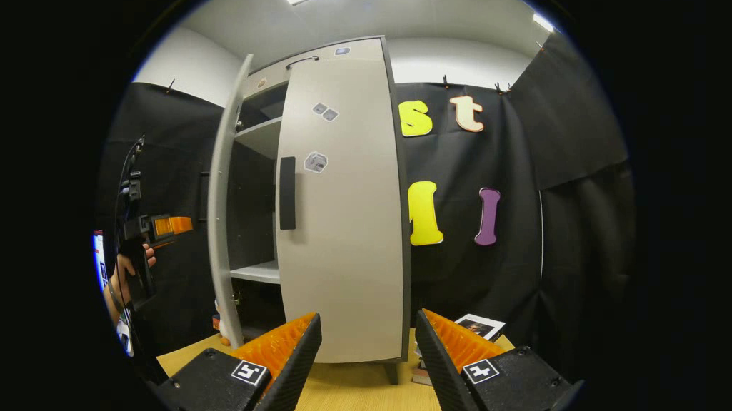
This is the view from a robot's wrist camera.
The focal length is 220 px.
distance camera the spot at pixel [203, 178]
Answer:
791 millimetres
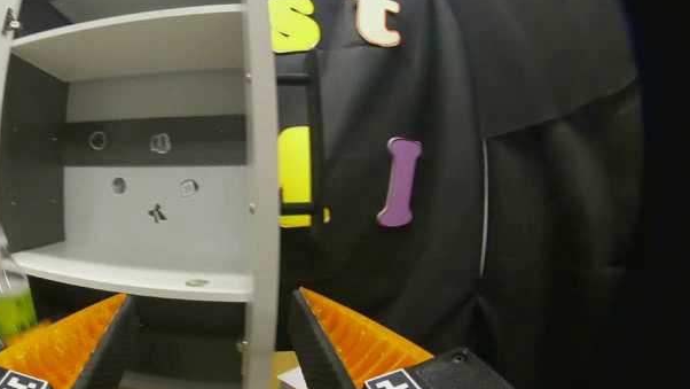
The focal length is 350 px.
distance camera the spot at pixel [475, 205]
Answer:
1112 millimetres
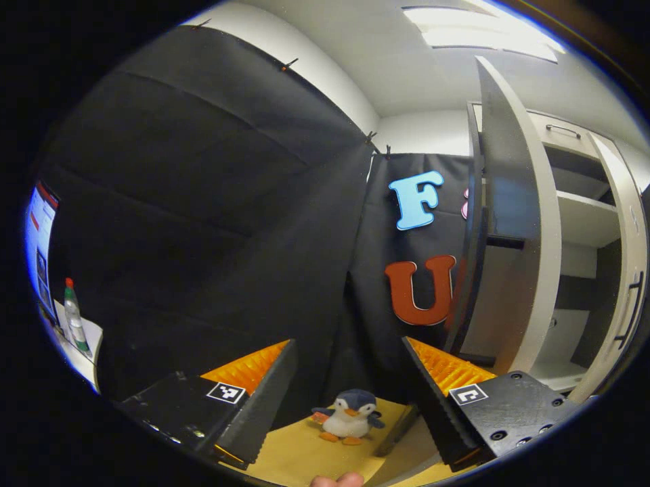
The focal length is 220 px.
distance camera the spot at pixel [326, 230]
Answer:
950 millimetres
